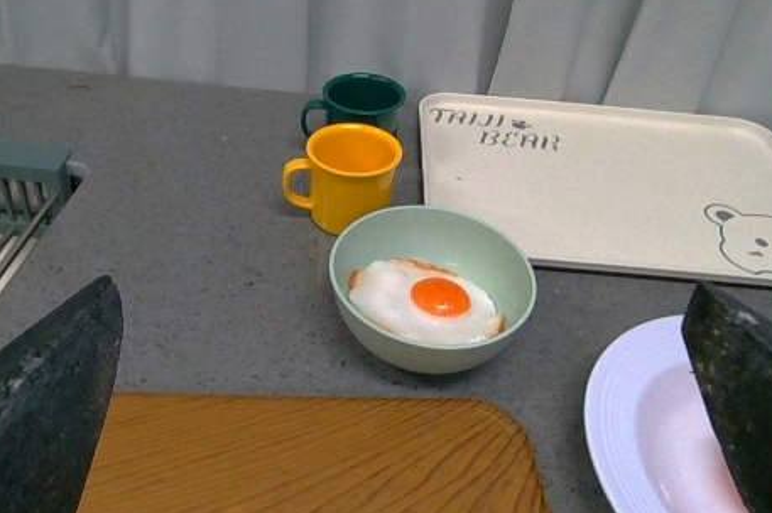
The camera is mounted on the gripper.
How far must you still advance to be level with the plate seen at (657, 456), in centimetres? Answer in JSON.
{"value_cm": 17.3}
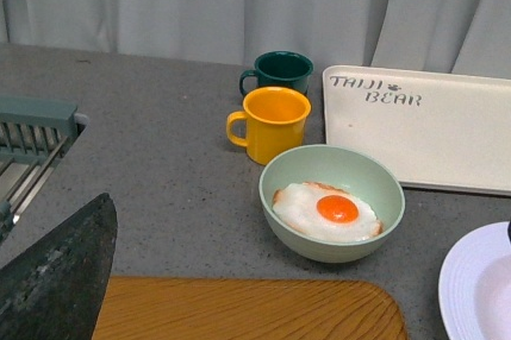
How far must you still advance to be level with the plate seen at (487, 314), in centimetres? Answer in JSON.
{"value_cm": 17.7}
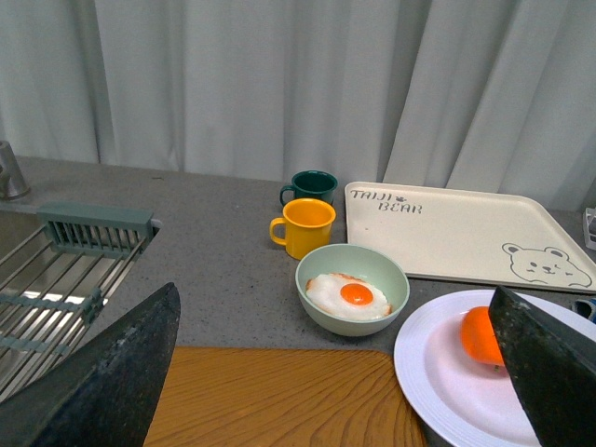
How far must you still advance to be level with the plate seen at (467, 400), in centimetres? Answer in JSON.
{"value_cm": 15.5}
